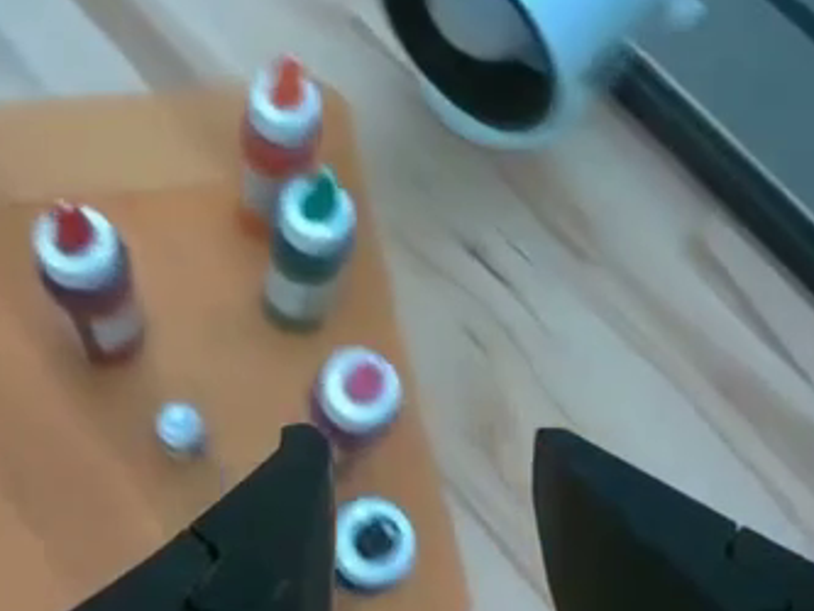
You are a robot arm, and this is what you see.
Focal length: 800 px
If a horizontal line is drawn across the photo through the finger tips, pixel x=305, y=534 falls below it.
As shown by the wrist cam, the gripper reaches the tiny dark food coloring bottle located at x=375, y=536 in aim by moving down.
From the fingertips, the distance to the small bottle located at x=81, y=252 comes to 8.5 inches.
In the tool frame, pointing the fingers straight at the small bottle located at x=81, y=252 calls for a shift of 4.4 inches left and 0.8 inches down.
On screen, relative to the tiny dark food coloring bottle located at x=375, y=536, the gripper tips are higher.
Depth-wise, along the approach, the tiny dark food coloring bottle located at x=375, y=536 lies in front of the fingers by 5.2 inches.
